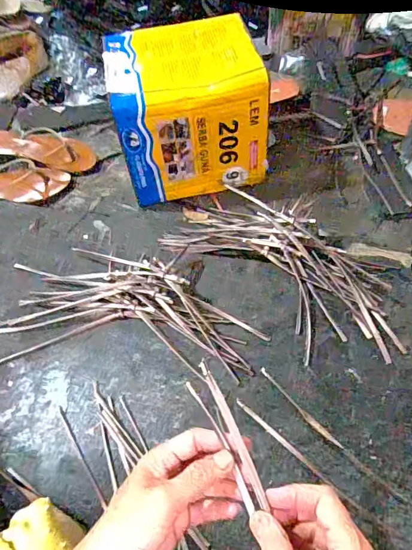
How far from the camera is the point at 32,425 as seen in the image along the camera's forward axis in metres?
0.58

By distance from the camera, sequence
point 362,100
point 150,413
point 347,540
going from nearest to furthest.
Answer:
point 347,540 < point 150,413 < point 362,100

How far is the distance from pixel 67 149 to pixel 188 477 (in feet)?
2.52

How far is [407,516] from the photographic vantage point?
0.51 metres

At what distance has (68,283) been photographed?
703 millimetres

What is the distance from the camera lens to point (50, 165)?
88.5 cm

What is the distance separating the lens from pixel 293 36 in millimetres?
1074

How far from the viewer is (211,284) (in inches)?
26.87

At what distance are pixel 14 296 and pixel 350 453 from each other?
0.55 meters

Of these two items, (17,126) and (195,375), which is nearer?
(195,375)

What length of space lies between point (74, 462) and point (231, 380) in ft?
0.76

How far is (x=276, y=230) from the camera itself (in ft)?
2.28

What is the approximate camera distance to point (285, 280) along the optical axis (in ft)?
2.23

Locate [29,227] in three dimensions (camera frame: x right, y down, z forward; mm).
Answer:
(-327, -87, 784)

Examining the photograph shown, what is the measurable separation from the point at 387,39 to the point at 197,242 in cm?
72.3

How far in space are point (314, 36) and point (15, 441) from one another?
3.601ft

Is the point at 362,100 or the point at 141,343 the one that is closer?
the point at 141,343

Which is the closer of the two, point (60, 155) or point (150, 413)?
point (150, 413)

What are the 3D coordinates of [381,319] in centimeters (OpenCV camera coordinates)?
(26.1, 6.6, 62.9)

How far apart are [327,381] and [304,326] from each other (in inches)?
3.37

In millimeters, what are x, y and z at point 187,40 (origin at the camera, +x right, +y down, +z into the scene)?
(-32, -412, 746)

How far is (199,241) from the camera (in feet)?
2.48

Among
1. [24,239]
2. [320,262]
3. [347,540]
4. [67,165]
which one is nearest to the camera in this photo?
[347,540]
